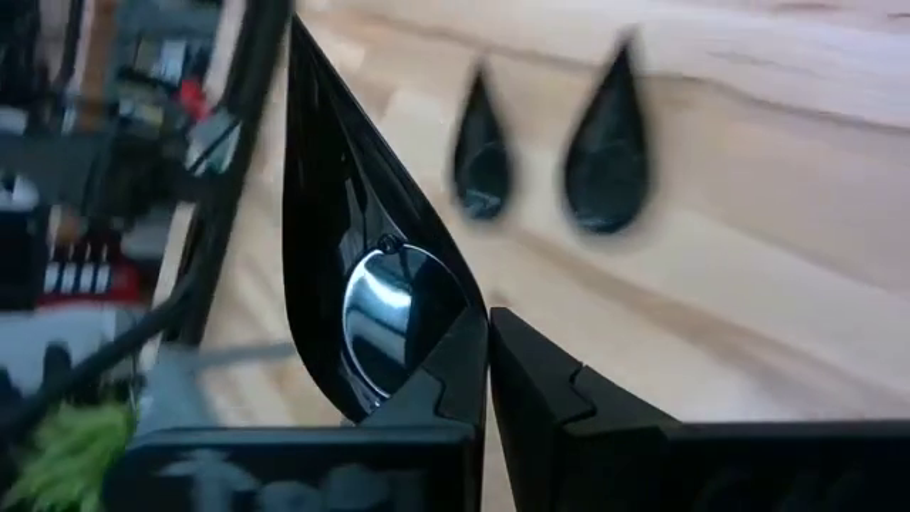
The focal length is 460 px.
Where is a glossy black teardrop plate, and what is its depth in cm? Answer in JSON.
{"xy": [607, 169], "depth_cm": 22.9}
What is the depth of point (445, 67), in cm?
32.7
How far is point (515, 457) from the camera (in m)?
0.084
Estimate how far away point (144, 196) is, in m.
0.466
